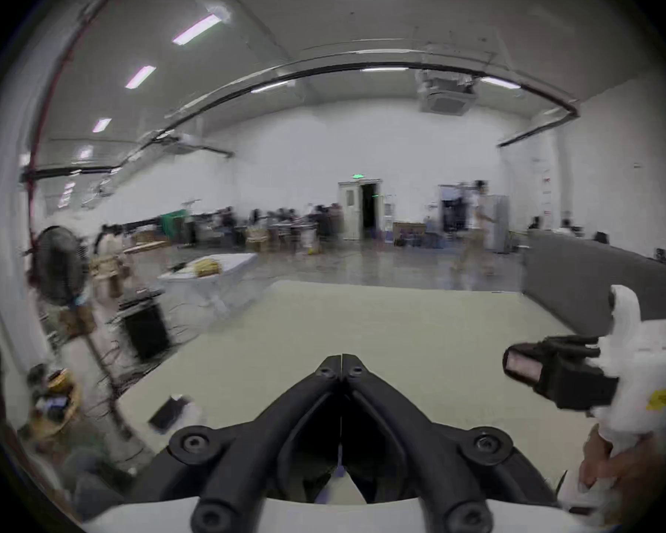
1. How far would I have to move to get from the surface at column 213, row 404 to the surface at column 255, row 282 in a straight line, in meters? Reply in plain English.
It's about 2.80 m.
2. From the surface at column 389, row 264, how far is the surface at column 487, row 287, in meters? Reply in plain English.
About 2.02 m, straight-line.
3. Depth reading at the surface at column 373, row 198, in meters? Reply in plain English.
Estimated at 6.98 m.
